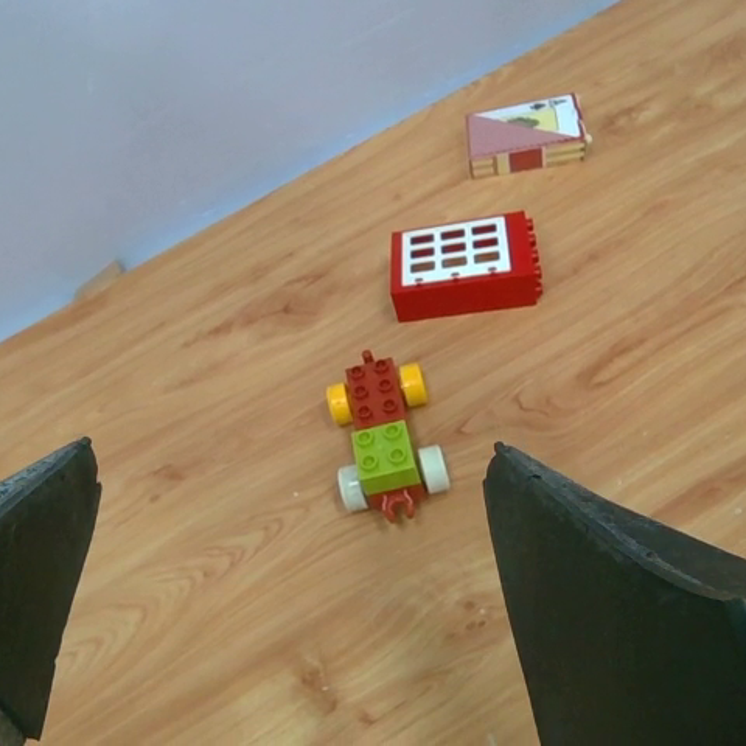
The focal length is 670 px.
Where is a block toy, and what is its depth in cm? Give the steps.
Pixel: (530, 135)
Edge pixels: (468, 147), (584, 125)
Size in the image = sqrt((584 - 468)**2 + (147 - 125)**2) = 118 px
Real size ~ 9.0 cm
Depth = focal length * real size / size in the image = 670 * 9.0 / 118 = 51.1 cm
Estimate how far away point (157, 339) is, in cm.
56.2
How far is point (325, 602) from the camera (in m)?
0.38
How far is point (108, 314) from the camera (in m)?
0.60
